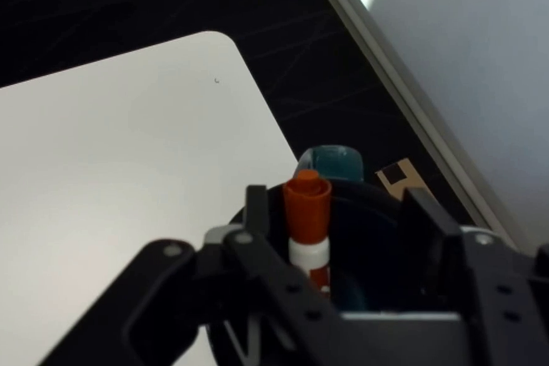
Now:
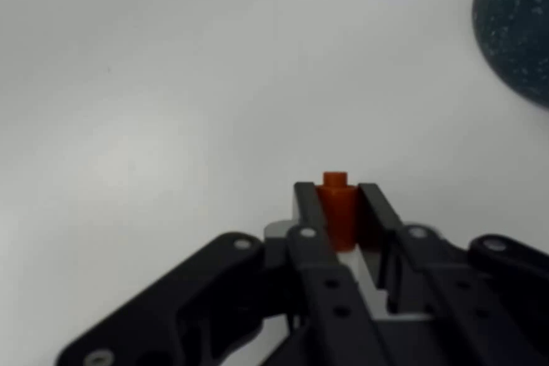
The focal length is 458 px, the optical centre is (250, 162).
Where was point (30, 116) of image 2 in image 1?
out of view
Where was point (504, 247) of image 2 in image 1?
on the gripper
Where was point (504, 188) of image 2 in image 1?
out of view
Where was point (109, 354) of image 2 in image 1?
on the gripper
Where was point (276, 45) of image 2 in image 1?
[28, 298]
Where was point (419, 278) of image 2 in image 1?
on the gripper
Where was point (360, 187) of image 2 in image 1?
on the gripper
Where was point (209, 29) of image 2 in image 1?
out of view
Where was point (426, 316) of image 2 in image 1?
on the gripper
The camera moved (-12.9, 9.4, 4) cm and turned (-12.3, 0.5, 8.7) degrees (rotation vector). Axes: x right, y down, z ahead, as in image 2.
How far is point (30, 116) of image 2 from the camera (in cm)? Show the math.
Same point in image 1: out of view, so can't triangulate
Depth by eye: about 20.5 cm
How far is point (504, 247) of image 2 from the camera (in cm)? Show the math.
Same point in image 1: it moves with the camera, so can't triangulate
Depth by eye: about 11.8 cm
